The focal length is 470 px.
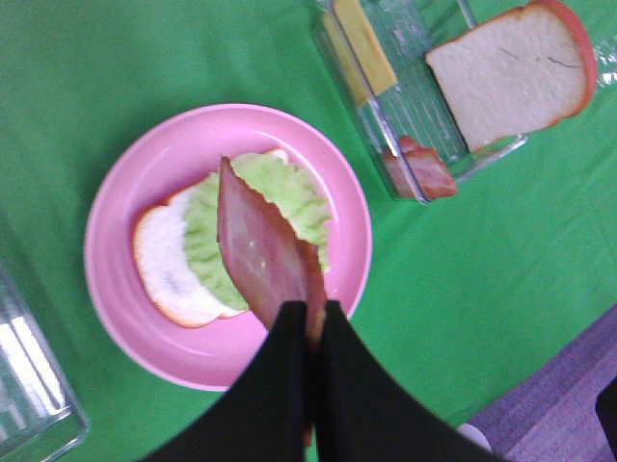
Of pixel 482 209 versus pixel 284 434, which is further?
pixel 482 209

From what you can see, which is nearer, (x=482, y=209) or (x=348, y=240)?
(x=348, y=240)

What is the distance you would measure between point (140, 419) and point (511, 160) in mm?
408

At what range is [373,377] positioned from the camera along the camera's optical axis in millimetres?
82

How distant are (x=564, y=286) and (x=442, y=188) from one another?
24.4cm

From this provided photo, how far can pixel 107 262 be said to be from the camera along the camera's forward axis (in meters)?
0.319

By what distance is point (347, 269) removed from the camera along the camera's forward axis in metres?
0.386

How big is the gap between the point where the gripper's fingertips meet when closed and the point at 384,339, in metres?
0.311

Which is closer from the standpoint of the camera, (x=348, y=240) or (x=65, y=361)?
(x=65, y=361)

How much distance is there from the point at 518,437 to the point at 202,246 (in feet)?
4.278

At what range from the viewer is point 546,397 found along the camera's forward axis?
1353 millimetres

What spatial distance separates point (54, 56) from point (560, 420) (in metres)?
1.539

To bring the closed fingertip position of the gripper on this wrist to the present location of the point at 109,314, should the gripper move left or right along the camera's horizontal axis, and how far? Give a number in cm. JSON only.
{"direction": "left", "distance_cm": 12.6}

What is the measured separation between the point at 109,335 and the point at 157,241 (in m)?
0.074

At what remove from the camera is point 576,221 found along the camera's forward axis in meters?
0.516

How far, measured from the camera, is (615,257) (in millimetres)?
537

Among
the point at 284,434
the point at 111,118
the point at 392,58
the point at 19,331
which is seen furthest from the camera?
the point at 392,58

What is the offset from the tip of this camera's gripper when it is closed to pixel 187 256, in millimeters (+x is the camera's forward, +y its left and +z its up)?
(208, 82, 0)

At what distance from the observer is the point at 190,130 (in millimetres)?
345

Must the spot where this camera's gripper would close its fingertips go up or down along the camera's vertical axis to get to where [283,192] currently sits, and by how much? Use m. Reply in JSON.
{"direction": "up", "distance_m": 0.046}

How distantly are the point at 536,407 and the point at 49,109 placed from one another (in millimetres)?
1435

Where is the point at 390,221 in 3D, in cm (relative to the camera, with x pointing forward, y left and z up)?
(42.6, -7.5, -1.1)

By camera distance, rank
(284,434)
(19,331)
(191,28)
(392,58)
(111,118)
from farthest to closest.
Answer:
(392,58)
(191,28)
(111,118)
(19,331)
(284,434)

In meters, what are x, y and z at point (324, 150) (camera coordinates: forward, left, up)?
(0.376, -0.014, 0.047)

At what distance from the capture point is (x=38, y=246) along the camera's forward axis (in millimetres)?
320

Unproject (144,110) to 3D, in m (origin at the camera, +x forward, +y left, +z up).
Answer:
(0.353, 0.120, 0.074)

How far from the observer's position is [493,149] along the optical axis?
43.6cm
